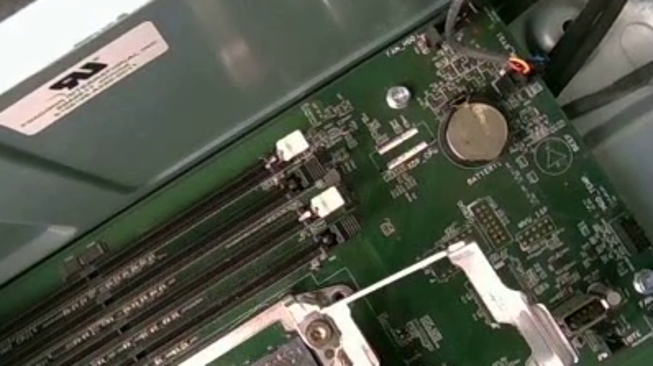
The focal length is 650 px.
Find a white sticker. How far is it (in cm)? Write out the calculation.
Location: (141, 45)
Edge pixels: (8, 129), (159, 33)
Apparent span = sqrt((159 - 8)^2 + (129 - 33)^2) = 179 px
Actual span ≈ 3.1 cm
Distance = focal length * actual span / apparent span = 650 * 3.1 / 179 = 11.3 cm
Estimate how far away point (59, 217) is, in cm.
18.5
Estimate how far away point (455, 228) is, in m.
0.21
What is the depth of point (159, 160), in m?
0.19
